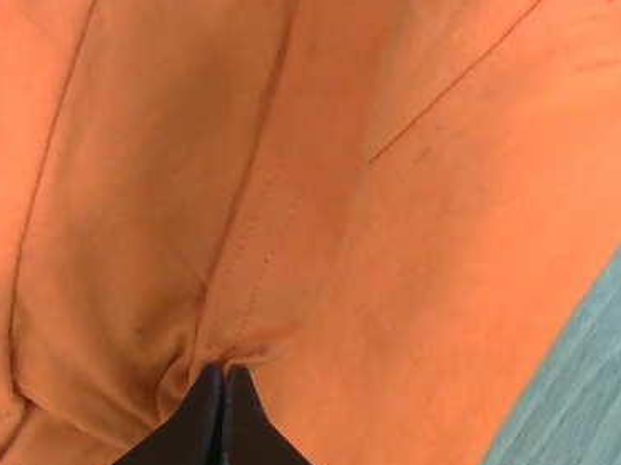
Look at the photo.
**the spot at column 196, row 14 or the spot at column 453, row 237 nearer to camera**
spot at column 196, row 14

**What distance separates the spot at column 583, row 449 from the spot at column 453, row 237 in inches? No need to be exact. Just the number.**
3

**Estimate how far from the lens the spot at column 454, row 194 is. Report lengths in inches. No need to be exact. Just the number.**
7

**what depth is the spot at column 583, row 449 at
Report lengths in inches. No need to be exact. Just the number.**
8

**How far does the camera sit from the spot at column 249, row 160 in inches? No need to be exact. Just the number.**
6

